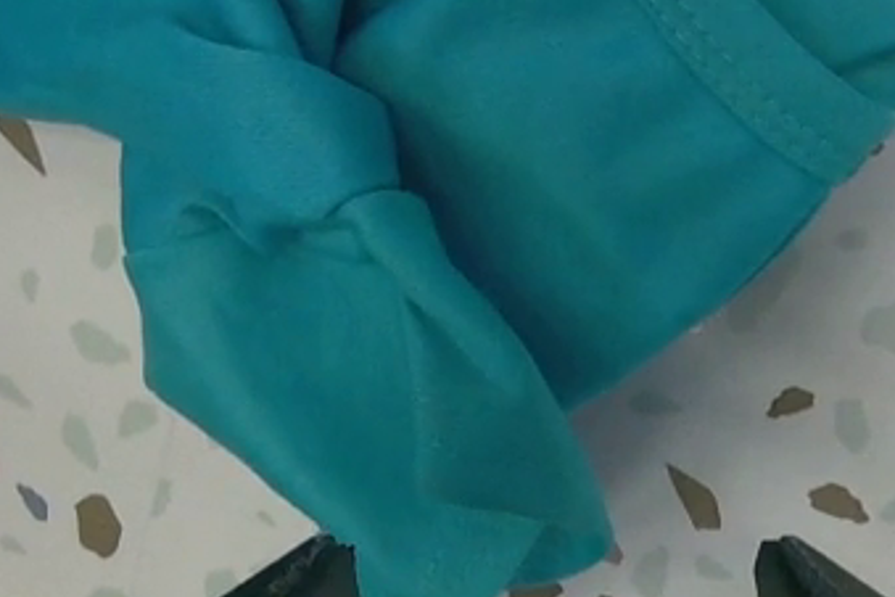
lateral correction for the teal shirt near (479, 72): Left by 0.013 m.
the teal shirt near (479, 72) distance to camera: 0.180 m.
